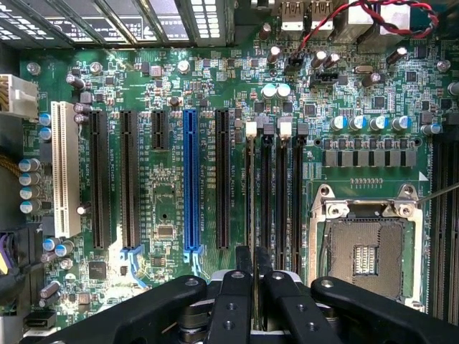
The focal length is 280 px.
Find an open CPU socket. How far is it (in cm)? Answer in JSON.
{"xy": [366, 247], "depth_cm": 18.8}
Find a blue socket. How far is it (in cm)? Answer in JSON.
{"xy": [191, 178], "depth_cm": 18.0}
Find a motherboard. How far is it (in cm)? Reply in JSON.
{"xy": [165, 216], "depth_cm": 18.8}
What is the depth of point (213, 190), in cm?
18.8
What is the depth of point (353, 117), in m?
0.185
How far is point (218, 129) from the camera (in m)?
0.181
